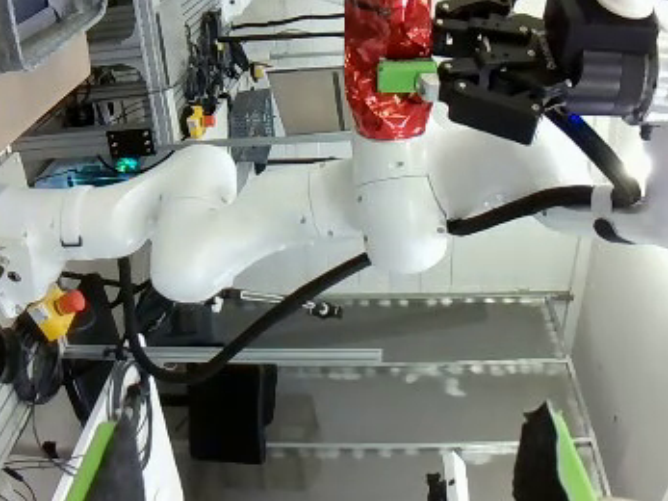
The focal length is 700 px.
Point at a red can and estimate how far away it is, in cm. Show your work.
Pixel: (387, 22)
Opposite edges: (345, 42), (430, 42)
Span in pixels = 430 - 345 = 85 px
Physical span ~ 5.4 cm
Distance from the camera = focal length * physical span / span in pixels = 700 * 5.4 / 85 = 44.5 cm
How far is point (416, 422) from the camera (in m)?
3.561
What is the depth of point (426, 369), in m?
3.846
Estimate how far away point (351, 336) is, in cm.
412.9
